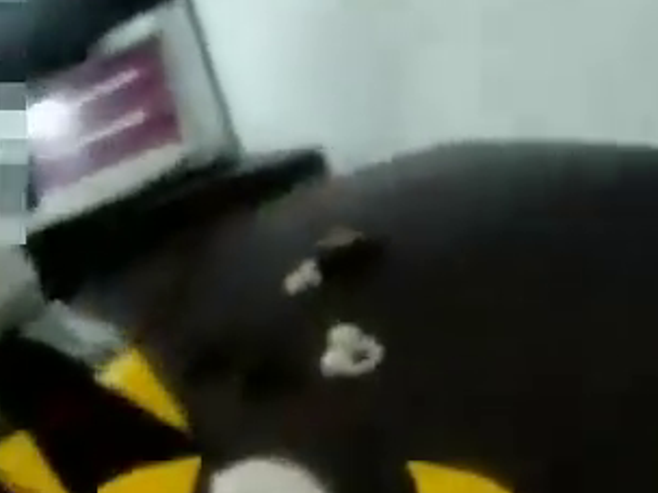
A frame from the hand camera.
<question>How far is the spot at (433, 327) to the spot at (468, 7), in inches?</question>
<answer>24.7</answer>
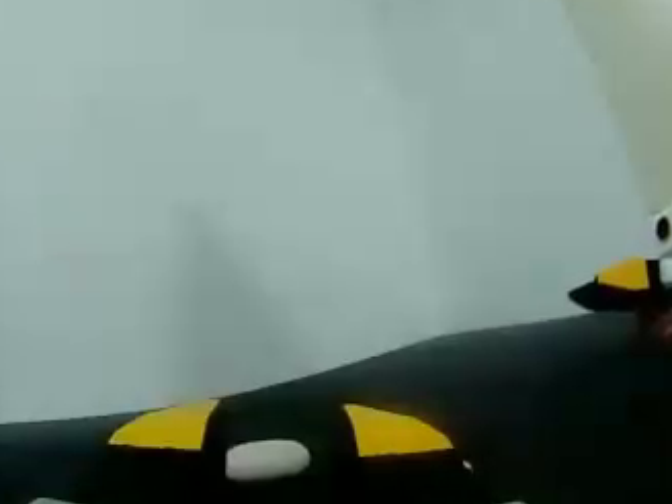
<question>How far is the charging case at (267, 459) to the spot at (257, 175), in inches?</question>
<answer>22.8</answer>
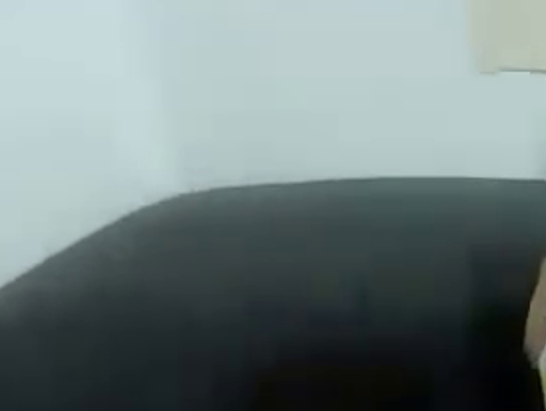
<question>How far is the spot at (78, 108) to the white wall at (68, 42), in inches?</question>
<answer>4.2</answer>
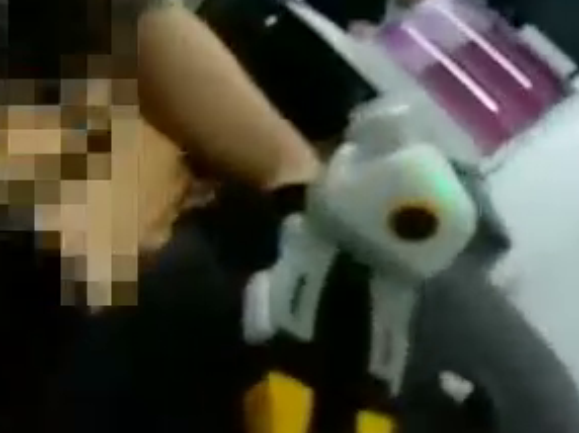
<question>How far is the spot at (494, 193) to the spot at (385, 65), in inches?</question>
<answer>49.2</answer>
